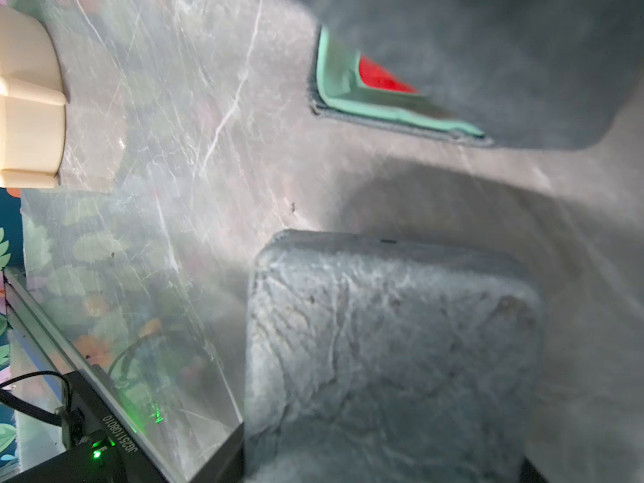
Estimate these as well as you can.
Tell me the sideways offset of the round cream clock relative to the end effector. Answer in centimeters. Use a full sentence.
To line the gripper up with the round cream clock, it needs to move 23.2 centimeters to the left.

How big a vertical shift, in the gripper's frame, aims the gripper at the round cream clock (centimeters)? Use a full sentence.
In end-effector coordinates, the vertical delta from the gripper's pointing axis to the round cream clock is 9.9 centimeters up.

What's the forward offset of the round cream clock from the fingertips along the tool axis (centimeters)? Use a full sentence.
Along the gripper's pointing direction, the round cream clock lies ahead of the fingertips by 16.3 centimeters.

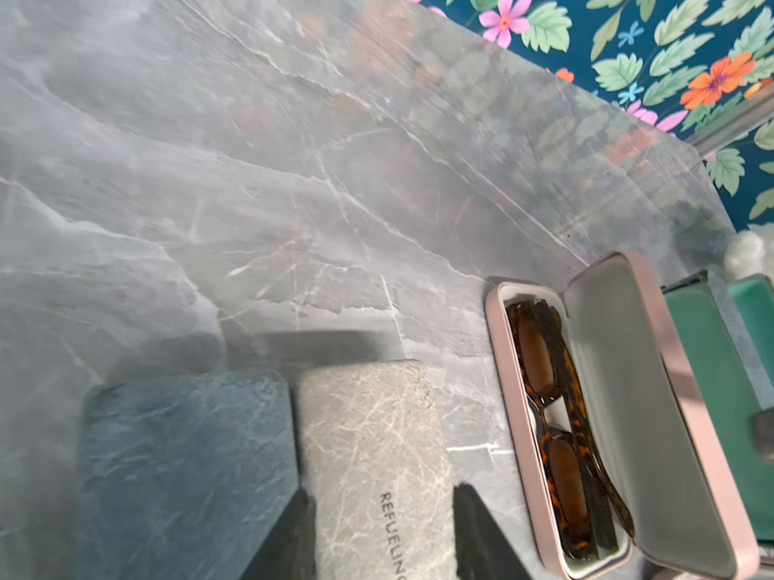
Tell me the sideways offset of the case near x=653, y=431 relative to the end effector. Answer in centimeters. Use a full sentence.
To line the gripper up with the case near x=653, y=431, it needs to move 13.8 centimeters to the right.

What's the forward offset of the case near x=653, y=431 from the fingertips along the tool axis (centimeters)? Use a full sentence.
Along the gripper's pointing direction, the case near x=653, y=431 lies ahead of the fingertips by 8.4 centimeters.

